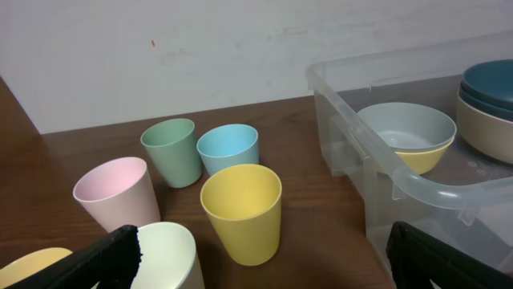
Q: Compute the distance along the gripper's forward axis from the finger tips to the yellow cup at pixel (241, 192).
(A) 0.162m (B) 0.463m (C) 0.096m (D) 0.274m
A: A
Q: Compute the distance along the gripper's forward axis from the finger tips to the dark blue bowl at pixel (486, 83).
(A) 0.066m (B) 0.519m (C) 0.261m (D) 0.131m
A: C
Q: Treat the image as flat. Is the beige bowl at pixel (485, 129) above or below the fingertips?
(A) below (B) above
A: B
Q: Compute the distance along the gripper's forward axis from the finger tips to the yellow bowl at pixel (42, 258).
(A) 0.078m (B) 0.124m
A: A
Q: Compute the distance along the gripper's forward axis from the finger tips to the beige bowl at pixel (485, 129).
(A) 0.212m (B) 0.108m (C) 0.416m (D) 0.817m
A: A
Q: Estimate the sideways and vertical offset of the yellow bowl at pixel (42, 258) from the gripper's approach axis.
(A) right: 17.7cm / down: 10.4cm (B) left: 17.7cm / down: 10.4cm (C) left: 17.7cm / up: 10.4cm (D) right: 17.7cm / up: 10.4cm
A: B
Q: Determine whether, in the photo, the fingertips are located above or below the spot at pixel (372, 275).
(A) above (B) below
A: A
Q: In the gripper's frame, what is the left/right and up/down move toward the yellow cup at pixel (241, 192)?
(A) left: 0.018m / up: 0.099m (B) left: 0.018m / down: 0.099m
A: B
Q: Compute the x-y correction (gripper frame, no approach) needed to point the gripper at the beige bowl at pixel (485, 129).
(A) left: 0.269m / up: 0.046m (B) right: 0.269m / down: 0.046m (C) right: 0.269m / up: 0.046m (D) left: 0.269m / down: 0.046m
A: B
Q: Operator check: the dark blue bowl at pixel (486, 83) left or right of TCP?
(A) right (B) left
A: A
